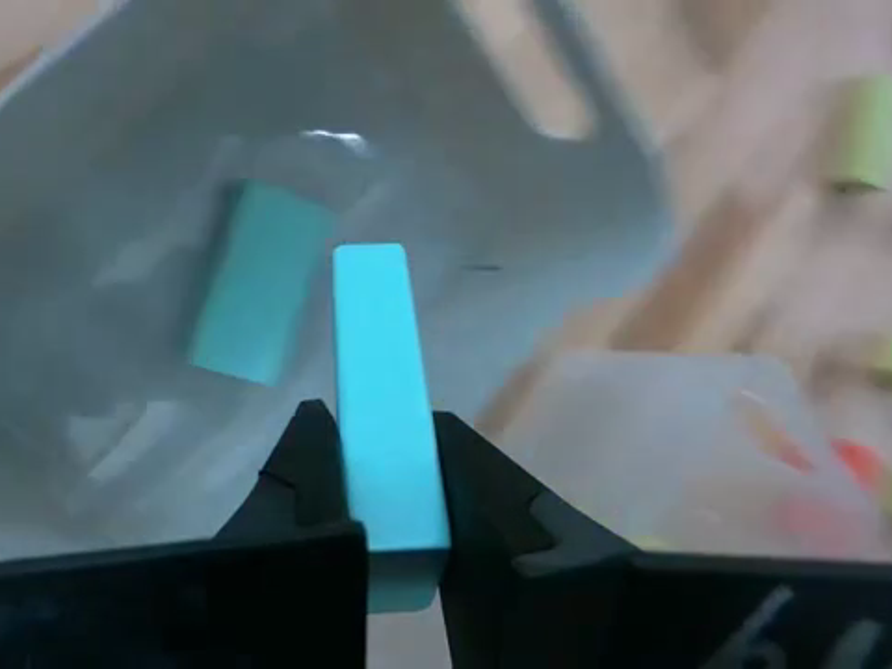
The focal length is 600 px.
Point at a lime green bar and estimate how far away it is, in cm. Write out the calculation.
Pixel: (868, 149)
Endpoints: (861, 190), (882, 76)
Size in the image = √((882 - 861)² + (190 - 76)²) = 116 px
True size ≈ 6.4 cm
Distance from the camera = focal length · true size / size in the image = 600 · 6.4 / 116 = 33.1 cm
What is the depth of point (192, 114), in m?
0.19
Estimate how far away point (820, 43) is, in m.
0.33
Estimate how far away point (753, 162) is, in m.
0.32
